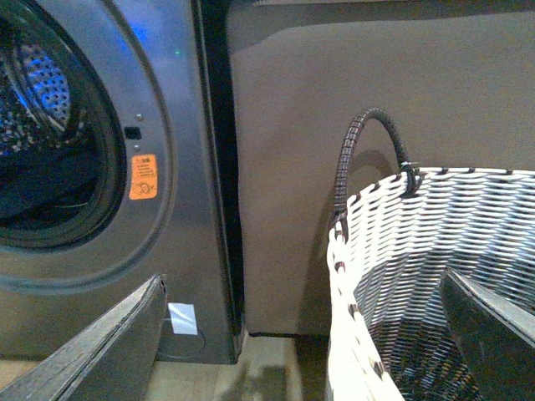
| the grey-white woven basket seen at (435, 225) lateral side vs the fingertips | right |
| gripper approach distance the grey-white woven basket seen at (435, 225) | 28 cm |
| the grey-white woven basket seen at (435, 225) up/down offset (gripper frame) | down by 17 cm |
